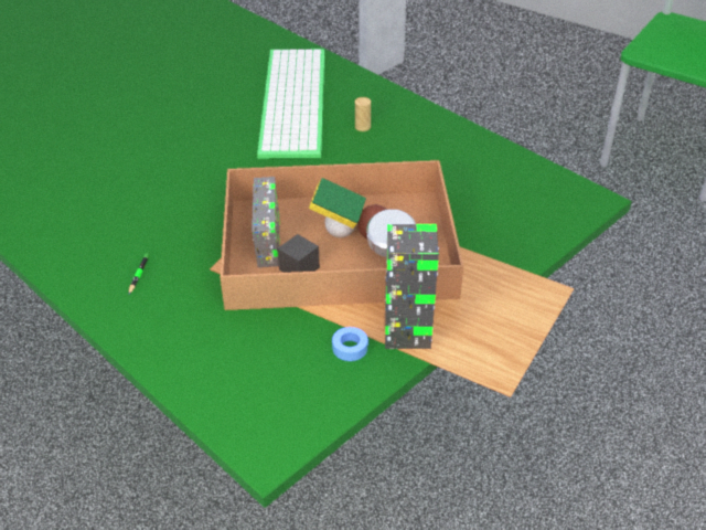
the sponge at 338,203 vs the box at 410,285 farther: the sponge
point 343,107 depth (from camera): 6.5 ft
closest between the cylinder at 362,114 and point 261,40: the cylinder at 362,114
